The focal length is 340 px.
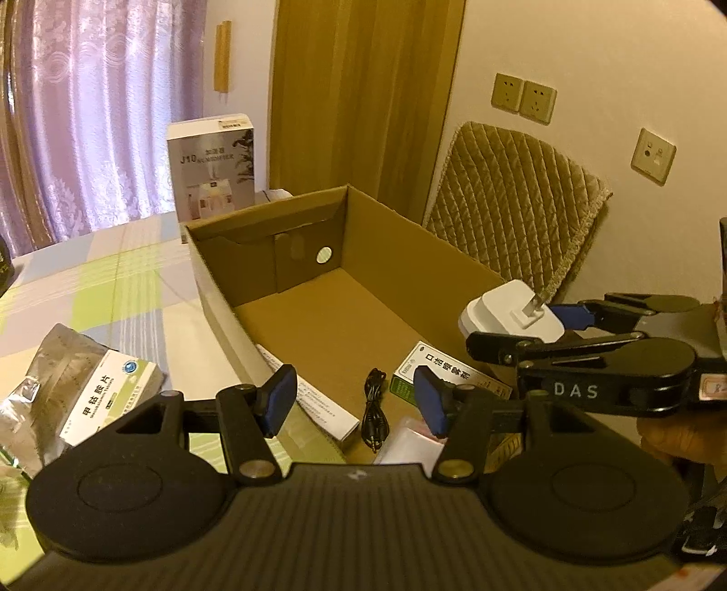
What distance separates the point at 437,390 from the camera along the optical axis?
11.5 centimetres

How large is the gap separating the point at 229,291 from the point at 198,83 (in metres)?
1.168

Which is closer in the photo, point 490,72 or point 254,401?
point 254,401

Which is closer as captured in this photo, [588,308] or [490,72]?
[588,308]

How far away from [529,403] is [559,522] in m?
0.050

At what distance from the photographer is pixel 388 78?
2.214 feet

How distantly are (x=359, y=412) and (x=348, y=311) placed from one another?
5.70 inches

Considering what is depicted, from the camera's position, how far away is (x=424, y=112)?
31.19 inches

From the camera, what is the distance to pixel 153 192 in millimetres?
1218

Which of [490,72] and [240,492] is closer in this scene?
[240,492]

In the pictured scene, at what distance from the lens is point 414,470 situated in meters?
0.061

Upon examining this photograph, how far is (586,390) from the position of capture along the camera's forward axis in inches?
4.45

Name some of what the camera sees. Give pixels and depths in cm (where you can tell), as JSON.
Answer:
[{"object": "silver foil packet", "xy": [54, 377]}, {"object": "cardboard box", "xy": [218, 291]}, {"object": "white medicine pack", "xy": [108, 395], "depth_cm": 25.5}, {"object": "plug", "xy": [510, 315], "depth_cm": 20.0}, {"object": "long white carton", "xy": [309, 400]}, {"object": "black cable", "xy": [374, 414]}]

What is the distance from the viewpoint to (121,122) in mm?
966

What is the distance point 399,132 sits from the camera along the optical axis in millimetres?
787

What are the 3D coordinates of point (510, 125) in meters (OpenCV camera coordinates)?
(0.365, -0.395, 0.686)

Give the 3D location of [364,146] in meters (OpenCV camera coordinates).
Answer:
(0.015, -0.341, 0.757)
